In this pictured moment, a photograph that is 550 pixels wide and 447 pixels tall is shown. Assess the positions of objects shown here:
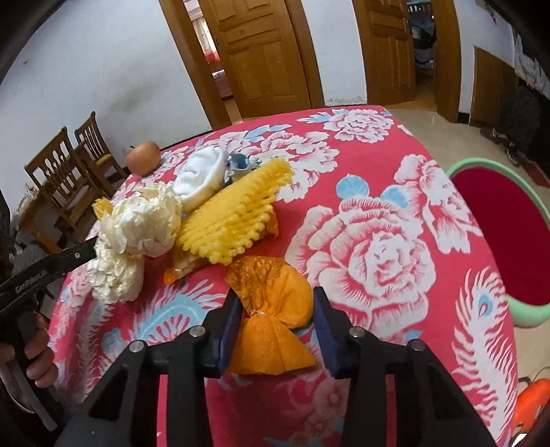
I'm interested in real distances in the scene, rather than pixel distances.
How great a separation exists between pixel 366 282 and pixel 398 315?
0.103 ft

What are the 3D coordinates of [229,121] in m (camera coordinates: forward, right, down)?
(1.771, -0.446, -1.128)

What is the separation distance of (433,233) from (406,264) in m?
0.040

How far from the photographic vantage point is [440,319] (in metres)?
0.095

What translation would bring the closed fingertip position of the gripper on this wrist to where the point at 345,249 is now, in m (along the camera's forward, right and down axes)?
(0.016, 0.049, -0.029)

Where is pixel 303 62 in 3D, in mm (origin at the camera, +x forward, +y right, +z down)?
(1225, 218, -1396)

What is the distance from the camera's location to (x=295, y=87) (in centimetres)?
148.2

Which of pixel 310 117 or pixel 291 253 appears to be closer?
pixel 291 253

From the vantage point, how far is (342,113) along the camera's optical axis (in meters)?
0.298

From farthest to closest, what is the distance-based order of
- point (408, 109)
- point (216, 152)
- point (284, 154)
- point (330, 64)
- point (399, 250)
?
point (408, 109) → point (330, 64) → point (284, 154) → point (216, 152) → point (399, 250)

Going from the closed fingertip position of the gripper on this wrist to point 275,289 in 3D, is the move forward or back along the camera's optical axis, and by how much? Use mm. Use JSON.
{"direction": "back", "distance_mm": 21}

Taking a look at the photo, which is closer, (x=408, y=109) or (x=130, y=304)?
(x=130, y=304)

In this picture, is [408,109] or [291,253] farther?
[408,109]

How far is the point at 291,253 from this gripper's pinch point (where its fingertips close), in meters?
0.038

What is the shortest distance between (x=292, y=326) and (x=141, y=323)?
0.433ft

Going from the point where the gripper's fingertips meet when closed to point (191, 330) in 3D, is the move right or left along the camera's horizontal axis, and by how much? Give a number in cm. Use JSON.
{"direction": "left", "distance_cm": 3.5}

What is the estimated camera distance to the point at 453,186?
0.499 feet

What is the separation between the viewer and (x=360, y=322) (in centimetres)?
11.2

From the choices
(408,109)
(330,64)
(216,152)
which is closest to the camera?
(216,152)

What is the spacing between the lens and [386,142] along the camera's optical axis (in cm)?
21.9

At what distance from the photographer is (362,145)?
22.3 cm

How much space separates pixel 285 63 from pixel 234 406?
2.001m

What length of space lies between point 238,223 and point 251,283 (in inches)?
1.30

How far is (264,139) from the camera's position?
0.290 metres

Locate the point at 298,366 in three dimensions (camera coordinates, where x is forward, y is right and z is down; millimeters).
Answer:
(91, 11, 63)

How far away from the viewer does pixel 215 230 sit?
11.4cm

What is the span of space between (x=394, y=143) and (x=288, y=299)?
0.235 metres
